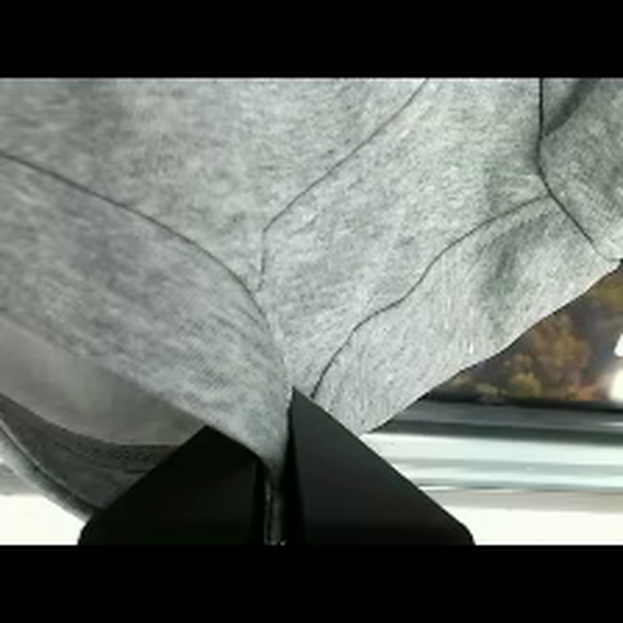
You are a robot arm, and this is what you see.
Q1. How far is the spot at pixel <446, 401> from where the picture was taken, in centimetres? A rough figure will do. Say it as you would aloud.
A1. Thirty-three centimetres.

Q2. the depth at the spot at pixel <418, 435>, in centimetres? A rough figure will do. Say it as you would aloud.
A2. Thirty-four centimetres.

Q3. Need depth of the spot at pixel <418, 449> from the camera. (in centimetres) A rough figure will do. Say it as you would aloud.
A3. Thirty-four centimetres.

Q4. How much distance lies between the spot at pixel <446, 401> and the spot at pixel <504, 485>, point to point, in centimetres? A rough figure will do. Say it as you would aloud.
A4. Eight centimetres.

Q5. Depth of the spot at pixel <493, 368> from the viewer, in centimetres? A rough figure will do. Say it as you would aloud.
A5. Thirty-two centimetres.

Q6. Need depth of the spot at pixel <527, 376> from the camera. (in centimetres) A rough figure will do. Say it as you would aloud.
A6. Thirty-two centimetres.

